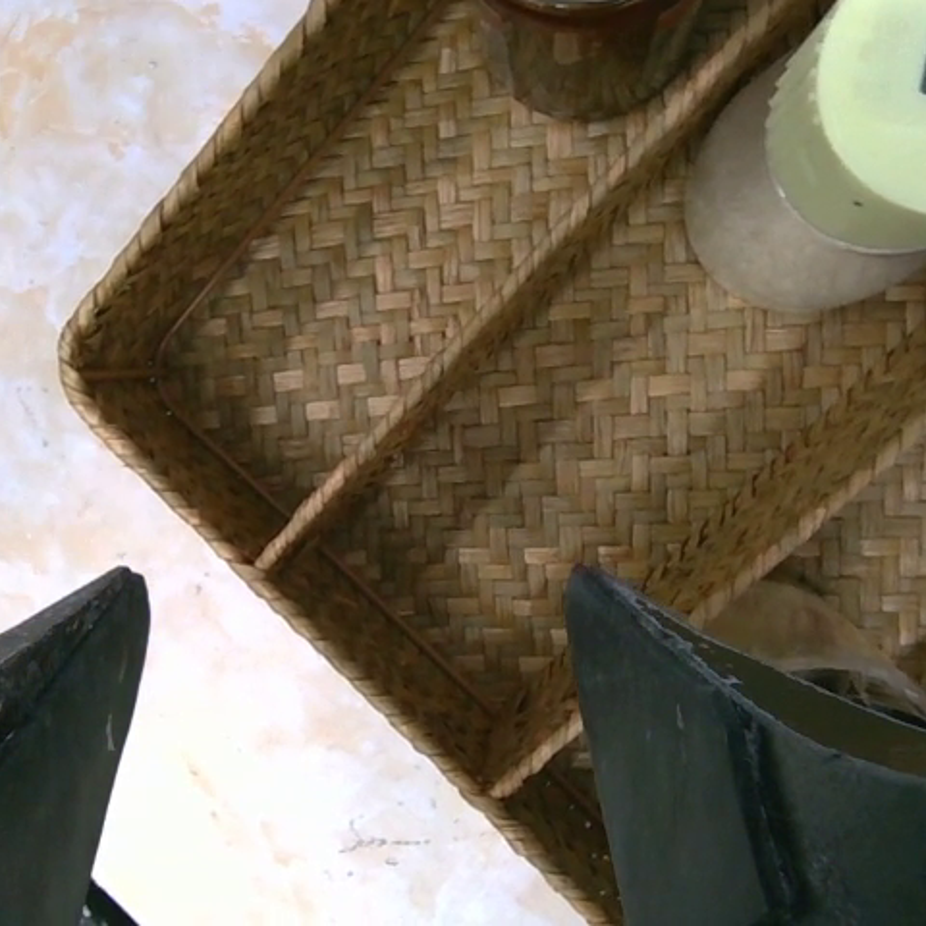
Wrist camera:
**Question:** The gripper needs to line up with the black-lidded jar; what side-to-side move does that take, in mm? Roughly is fine. Say it as you would aloud.
**Answer:** Fifty-two millimetres to the right.

**Question:** What forward advance puts the fingertips level with the black-lidded jar, in mm? Roughly is fine. Say it as you would aloud.
**Answer:** One hundred fourteen millimetres.

**Question:** Estimate how far from the lens the brown divided tray @ (x=465, y=242) is. (in mm) Roughly is fine. Say it as you would aloud.
**Answer:** Two hundred fifty-six millimetres.

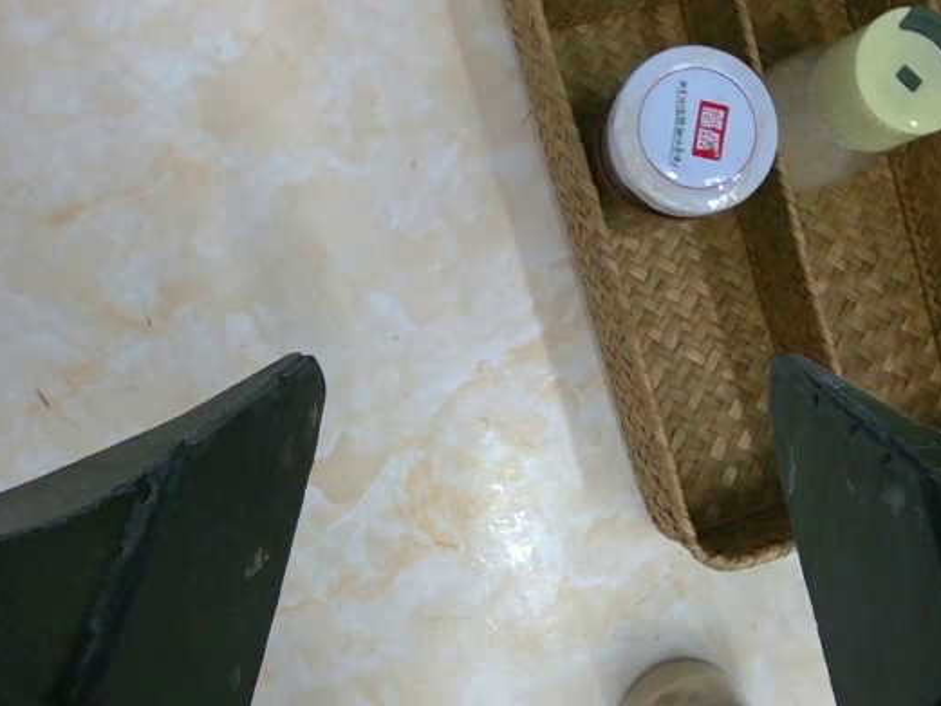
**Question:** The gripper needs to line up with the white-lidded jar @ (x=690, y=129); what side-to-side move does that take, in mm? Roughly is fine. Say it as you would aloud.
**Answer:** Fifty-three millimetres to the right.

**Question:** What forward advance puts the fingertips level with the white-lidded jar @ (x=690, y=129), in mm? Roughly is fine. Say it as you would aloud.
**Answer:** One hundred forty millimetres.

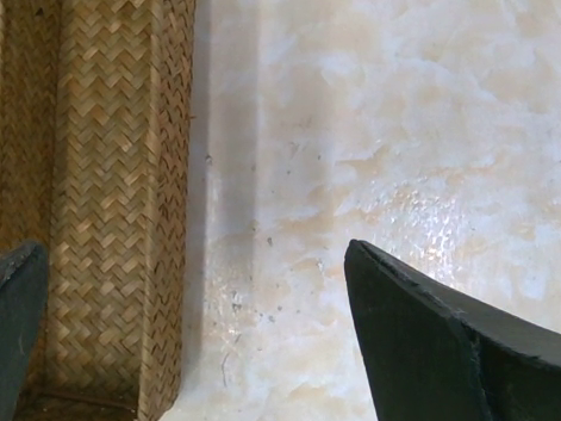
**Question:** The gripper needs to line up with the brown divided tray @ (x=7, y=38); what side-to-side move does that take, in mm? Roughly is fine. Say it as you would aloud.
**Answer:** Ninety-eight millimetres to the left.

**Question:** What forward advance puts the fingertips level with the brown divided tray, in mm? Roughly is fine. Say it as you would aloud.
**Answer:** One hundred forty-two millimetres.

